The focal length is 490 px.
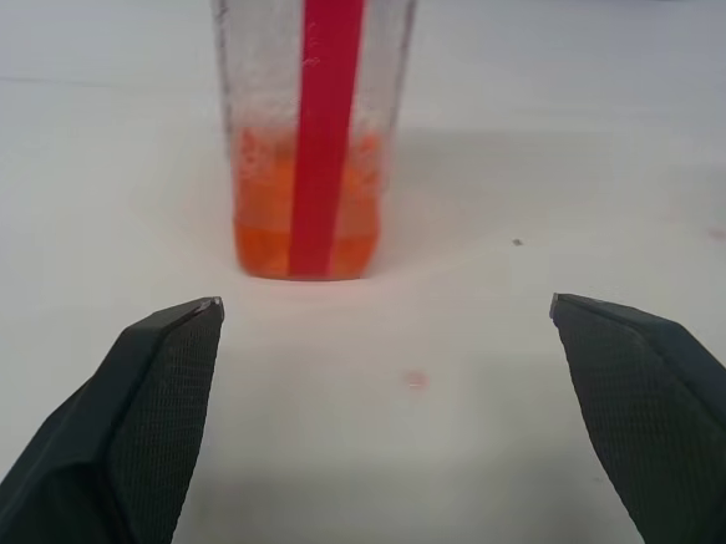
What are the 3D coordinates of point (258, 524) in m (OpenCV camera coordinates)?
(-0.020, 0.048, 0.092)

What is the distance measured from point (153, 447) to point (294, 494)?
4.1 centimetres

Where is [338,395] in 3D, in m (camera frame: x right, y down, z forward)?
(-0.006, 0.031, 0.122)

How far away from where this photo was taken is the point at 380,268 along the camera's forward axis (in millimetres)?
161

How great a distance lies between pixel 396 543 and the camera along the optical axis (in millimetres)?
100

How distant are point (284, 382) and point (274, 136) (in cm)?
6.2

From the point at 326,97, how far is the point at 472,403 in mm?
83

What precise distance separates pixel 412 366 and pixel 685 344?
7.0 centimetres

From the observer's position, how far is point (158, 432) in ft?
0.228

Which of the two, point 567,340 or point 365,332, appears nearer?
point 567,340

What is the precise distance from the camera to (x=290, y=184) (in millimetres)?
132

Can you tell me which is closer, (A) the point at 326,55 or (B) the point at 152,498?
(B) the point at 152,498

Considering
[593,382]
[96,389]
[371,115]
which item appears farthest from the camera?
[371,115]

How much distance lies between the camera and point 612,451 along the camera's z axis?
0.272 ft

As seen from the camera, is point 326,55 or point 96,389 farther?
point 326,55

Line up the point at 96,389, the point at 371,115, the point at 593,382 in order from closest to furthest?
the point at 96,389 → the point at 593,382 → the point at 371,115

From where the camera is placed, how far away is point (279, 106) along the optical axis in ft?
0.392

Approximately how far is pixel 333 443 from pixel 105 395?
0.059 metres

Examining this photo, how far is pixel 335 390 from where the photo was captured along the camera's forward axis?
123 millimetres

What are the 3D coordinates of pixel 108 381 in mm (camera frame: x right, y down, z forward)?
(-35, 15, 66)

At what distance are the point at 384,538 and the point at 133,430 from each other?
6.1 centimetres

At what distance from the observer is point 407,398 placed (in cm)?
12.4

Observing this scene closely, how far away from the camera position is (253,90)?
11.9 cm
